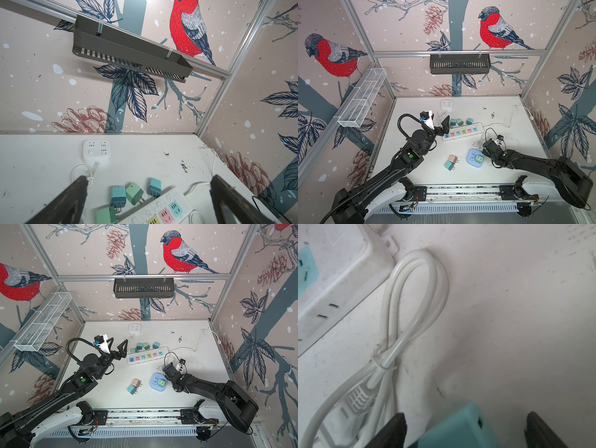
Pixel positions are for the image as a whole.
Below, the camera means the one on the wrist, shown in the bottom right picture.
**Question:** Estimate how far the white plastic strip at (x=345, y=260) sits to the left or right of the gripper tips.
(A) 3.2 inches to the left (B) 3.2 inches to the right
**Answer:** (A) 3.2 inches to the left

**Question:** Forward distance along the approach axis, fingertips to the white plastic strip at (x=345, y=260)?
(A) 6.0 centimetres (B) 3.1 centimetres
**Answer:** (A) 6.0 centimetres

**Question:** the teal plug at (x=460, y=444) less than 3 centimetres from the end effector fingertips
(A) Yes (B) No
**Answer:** (A) Yes

